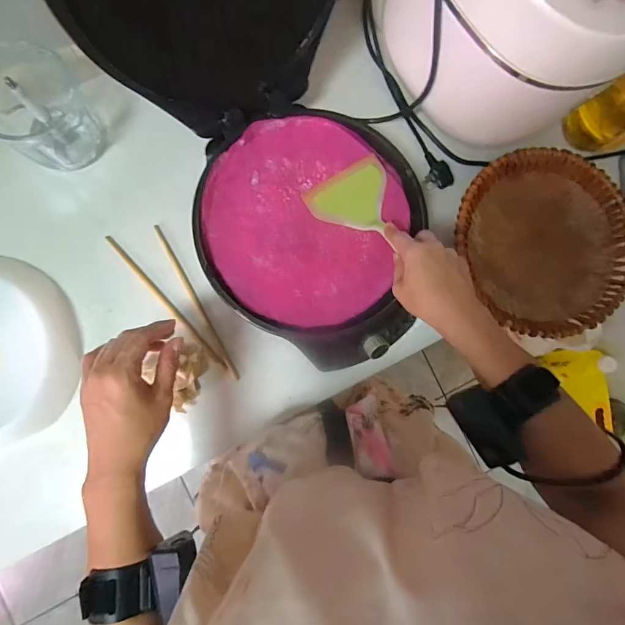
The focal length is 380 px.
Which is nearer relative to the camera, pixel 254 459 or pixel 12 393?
pixel 254 459

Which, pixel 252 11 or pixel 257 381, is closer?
pixel 252 11

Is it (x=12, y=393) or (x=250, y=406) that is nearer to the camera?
(x=250, y=406)

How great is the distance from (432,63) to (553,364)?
3.653ft

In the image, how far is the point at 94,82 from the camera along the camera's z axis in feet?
1.63

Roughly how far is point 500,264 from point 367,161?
25.4 centimetres

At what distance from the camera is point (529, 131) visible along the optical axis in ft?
1.75

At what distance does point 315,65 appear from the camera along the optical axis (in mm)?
644

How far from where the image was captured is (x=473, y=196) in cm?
52.4

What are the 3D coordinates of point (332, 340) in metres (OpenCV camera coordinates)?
(0.025, 0.035, 0.488)

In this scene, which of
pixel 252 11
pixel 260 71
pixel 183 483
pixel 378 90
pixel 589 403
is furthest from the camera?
pixel 589 403

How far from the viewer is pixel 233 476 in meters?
0.44

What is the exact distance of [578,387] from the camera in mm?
1174

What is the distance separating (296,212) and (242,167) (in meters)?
0.09

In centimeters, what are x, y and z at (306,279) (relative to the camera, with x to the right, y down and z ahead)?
(-0.7, -4.2, 48.6)

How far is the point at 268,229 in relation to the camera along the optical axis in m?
0.49

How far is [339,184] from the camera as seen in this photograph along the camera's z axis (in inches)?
19.77

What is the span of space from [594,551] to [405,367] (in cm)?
105.9

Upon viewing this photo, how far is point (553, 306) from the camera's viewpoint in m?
0.55

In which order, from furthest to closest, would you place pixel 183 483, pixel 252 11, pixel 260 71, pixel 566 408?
pixel 183 483
pixel 260 71
pixel 252 11
pixel 566 408

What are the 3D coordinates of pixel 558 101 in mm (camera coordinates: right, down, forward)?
(310, -267, 483)

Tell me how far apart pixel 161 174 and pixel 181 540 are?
0.49m

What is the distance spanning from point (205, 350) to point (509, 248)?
18.18 inches
